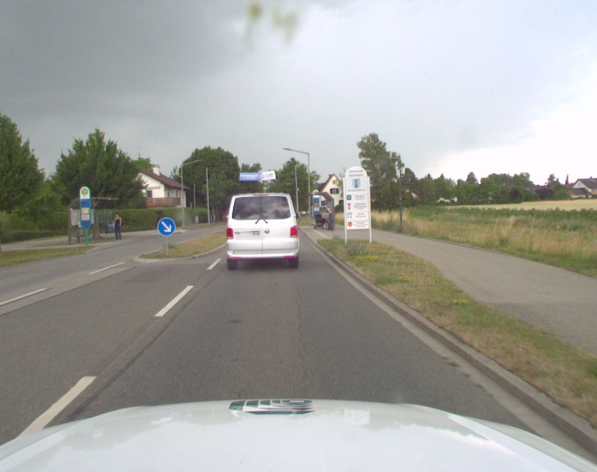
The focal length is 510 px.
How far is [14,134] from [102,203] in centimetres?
967

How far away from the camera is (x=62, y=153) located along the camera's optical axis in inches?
1252

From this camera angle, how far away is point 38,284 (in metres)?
11.2

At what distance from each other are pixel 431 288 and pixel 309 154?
33.4m

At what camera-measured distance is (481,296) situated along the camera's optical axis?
8.29 m

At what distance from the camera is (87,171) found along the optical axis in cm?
3053

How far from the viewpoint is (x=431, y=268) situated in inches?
451

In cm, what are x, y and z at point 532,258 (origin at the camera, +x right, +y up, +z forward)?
(600, -55, 1367)

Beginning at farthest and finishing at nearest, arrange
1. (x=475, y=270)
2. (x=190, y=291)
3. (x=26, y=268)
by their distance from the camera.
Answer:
(x=26, y=268), (x=475, y=270), (x=190, y=291)

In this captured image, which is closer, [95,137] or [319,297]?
[319,297]

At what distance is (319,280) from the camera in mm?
11918

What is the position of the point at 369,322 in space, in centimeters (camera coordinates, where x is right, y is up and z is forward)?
(91, -112, 689)

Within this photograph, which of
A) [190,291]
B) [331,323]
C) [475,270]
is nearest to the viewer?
[331,323]

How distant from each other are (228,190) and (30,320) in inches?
2496

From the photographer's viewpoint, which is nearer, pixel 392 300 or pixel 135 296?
pixel 392 300

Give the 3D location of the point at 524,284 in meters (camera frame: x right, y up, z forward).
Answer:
(3.99, -0.85, 9.44)

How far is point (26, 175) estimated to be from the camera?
2197cm

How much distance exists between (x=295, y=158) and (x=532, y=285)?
69.1 metres

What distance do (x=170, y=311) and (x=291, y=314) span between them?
1868 millimetres

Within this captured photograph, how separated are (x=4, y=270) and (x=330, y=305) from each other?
1191 cm

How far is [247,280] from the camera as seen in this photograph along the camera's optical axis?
1121 cm

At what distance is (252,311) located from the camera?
7.67 m

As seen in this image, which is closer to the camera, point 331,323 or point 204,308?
point 331,323
